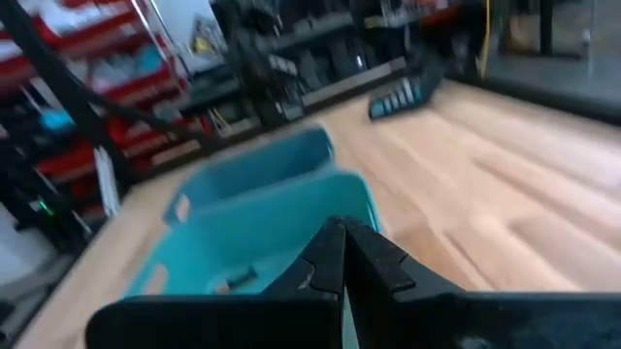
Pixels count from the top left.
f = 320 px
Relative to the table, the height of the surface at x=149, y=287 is 7 cm.
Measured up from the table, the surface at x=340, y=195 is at 6 cm.
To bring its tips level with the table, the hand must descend 15 cm.
